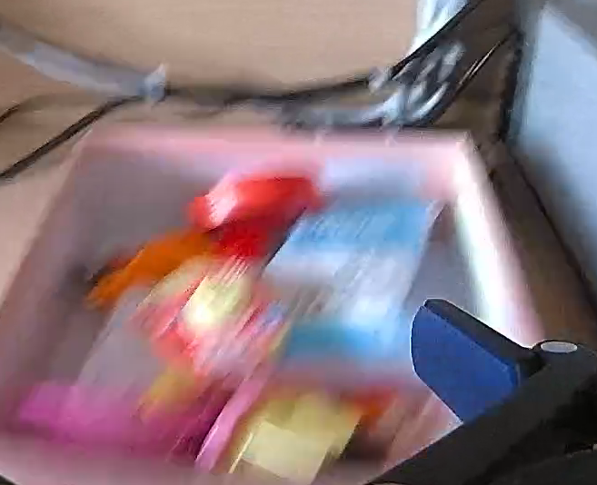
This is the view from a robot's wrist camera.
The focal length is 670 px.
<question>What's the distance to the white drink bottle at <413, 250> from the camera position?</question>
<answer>no white drink bottle in this image</answer>
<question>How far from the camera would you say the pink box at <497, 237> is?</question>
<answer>0.266 m</answer>
